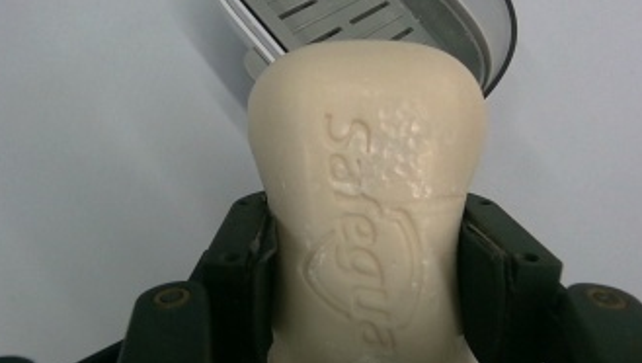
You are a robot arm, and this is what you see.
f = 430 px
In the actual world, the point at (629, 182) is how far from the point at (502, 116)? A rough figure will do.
Approx. 76 mm.
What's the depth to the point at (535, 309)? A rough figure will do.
Approx. 67 mm.
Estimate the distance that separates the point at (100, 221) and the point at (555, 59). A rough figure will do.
Approx. 244 mm.
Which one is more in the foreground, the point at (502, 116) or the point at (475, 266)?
The point at (475, 266).
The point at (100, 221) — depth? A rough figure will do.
Approx. 190 mm.
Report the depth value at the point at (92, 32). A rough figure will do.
Approx. 207 mm.
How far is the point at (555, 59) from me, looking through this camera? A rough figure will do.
Approx. 229 mm.
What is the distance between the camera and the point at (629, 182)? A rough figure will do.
Approx. 219 mm.
